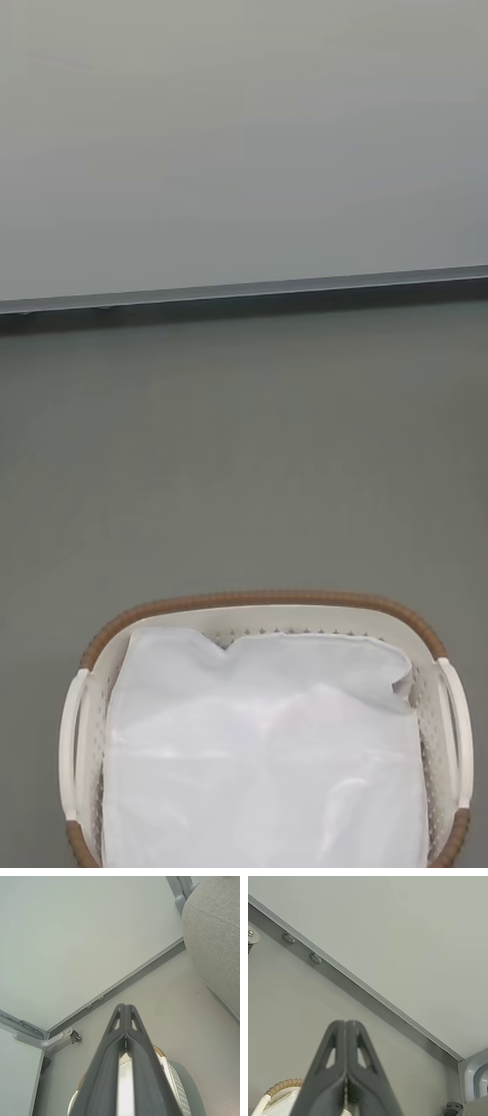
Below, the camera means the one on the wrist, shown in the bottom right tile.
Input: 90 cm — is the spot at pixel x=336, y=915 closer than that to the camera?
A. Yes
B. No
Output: A. Yes
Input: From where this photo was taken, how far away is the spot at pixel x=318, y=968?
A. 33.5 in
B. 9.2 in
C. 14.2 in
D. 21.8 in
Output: A. 33.5 in
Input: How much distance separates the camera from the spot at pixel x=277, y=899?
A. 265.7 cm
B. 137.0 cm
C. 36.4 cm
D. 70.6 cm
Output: D. 70.6 cm
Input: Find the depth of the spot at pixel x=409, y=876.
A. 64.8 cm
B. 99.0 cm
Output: A. 64.8 cm
